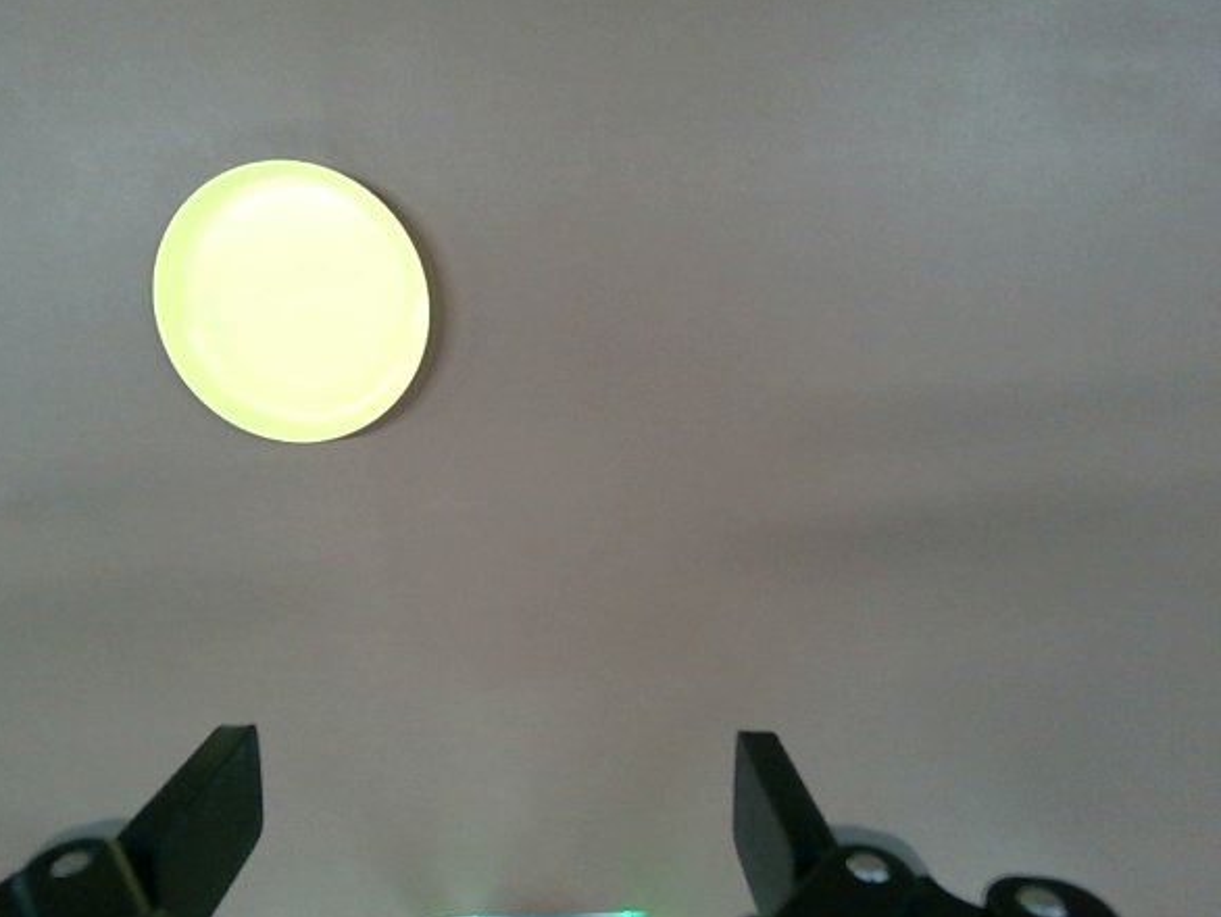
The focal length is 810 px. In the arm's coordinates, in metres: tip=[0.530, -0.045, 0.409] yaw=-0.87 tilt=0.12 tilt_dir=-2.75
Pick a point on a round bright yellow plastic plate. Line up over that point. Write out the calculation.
Round bright yellow plastic plate: pixel (292, 296)
Where the gripper would land: (558, 409)
Gap right in the image ≈ -0.179 m
Gap up in the image ≈ 0.080 m
Image right, in the arm's axes = (cos(yaw), sin(yaw)) = (cos(-0.87), sin(-0.87)) = (0.645, -0.764)
Image up, in the arm's axes = (-sin(yaw), cos(yaw)) = (0.764, 0.645)
Move = gap right × image right + gap up × image up = -0.179 × (0.645, -0.764) + 0.080 × (0.764, 0.645) = (-0.054, 0.188) m
Target = tip + move = (0.530, -0.045) + (-0.054, 0.188) = (0.476, 0.143) m
Distance to move = √((-0.054)² + 0.188²) = 0.196 m
Lined up before the move (within 0.02 m)? 0.196 ≥ 0.02, so no
